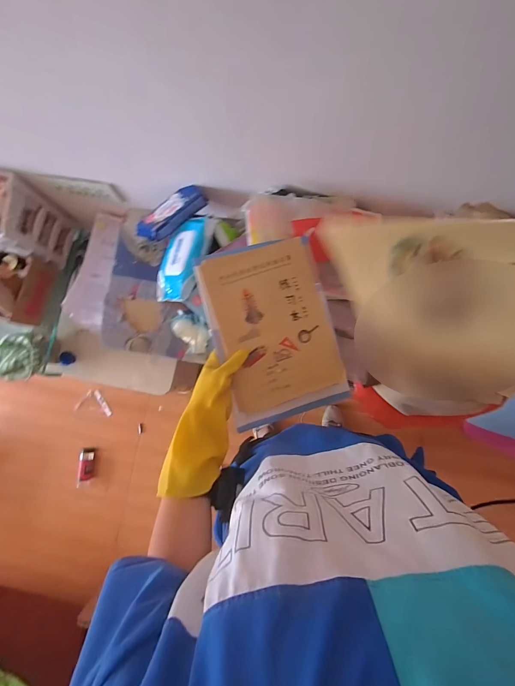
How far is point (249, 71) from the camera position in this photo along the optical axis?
4.124 feet

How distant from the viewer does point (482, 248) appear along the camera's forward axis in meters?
0.26

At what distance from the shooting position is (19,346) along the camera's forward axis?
0.92 metres

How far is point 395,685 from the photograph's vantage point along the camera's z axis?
159 mm

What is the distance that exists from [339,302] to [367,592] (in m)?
0.42

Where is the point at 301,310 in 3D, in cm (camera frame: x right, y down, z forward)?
(7.3, -5.4, 52.5)

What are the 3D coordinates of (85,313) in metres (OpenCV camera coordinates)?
(-0.472, -0.081, 0.865)

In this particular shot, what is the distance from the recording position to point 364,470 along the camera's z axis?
361 mm

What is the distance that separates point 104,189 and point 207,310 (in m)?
0.50

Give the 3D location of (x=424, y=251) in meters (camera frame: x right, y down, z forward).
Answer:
(0.161, -0.089, 0.304)

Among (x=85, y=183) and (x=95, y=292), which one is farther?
(x=95, y=292)

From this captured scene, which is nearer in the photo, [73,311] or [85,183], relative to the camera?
[85,183]

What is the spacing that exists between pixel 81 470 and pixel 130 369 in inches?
23.74

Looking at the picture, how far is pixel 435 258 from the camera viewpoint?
30.5cm

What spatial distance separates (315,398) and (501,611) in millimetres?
352

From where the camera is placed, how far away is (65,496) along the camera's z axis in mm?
1365

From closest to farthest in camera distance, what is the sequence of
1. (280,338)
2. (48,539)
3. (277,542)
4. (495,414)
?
(277,542) → (280,338) → (495,414) → (48,539)

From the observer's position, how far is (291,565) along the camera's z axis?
0.767ft

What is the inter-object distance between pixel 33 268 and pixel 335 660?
3.415ft

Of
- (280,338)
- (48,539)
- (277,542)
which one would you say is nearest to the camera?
(277,542)

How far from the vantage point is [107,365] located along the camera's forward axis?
1.07m

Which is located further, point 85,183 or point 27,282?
point 27,282

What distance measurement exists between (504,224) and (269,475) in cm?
32.5
